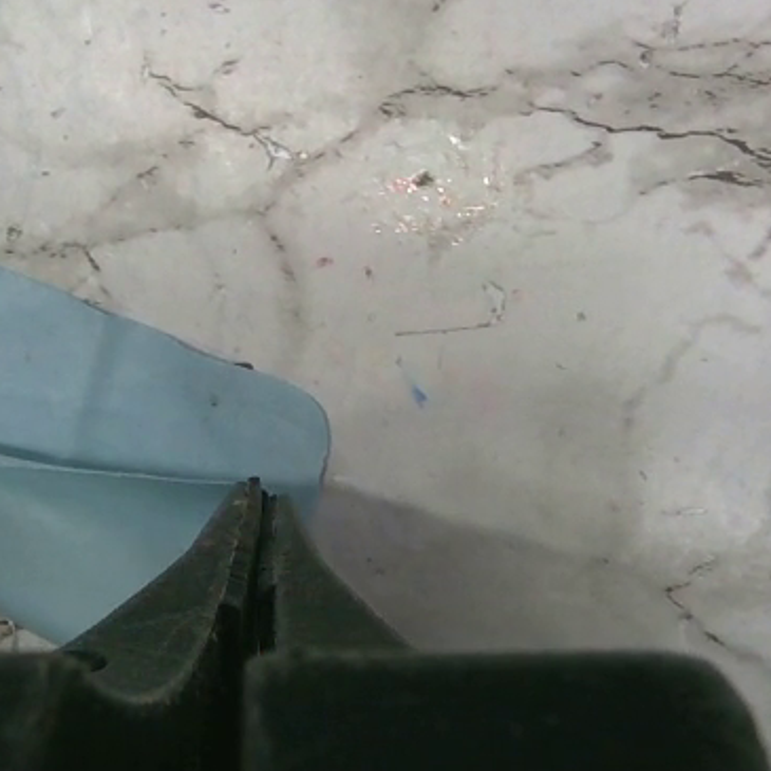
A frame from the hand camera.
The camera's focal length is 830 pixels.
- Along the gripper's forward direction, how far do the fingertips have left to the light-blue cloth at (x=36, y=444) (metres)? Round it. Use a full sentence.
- Ignoring sideways offset, the light-blue cloth at (x=36, y=444) is ahead of the fingertips along the approach axis by 0.03 m.
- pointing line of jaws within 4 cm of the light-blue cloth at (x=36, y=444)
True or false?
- False
